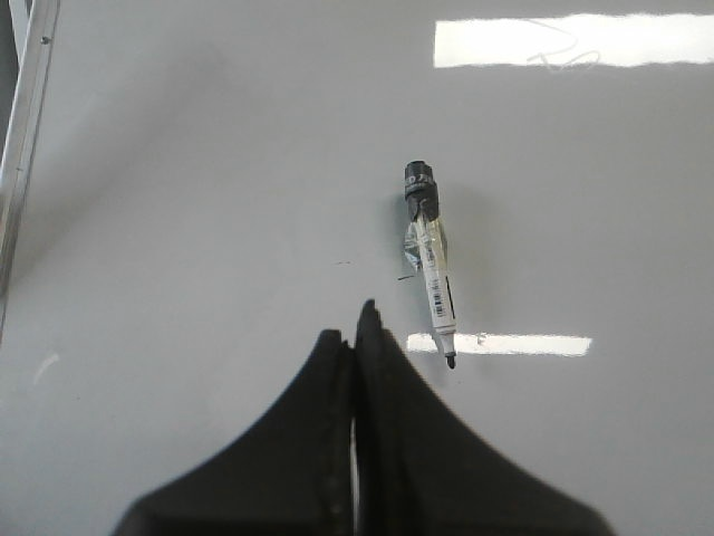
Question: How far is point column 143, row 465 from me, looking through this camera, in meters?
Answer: 0.348

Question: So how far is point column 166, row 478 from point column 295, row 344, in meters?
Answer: 0.113

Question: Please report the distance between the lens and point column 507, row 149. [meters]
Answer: 0.399

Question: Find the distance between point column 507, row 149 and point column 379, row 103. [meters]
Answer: 0.099

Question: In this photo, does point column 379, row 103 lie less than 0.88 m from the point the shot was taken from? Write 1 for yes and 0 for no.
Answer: 1

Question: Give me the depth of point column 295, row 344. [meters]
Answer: 0.366

